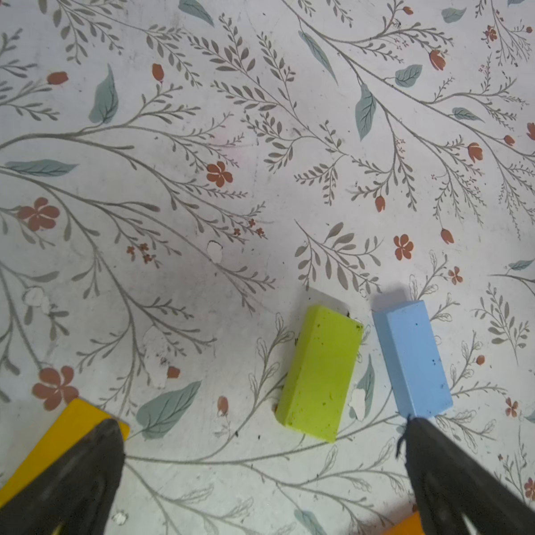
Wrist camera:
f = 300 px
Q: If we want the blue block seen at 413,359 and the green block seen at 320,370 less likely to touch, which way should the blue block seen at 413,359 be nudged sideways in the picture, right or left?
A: right
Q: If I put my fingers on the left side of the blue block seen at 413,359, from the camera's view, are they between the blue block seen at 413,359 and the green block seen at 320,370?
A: yes
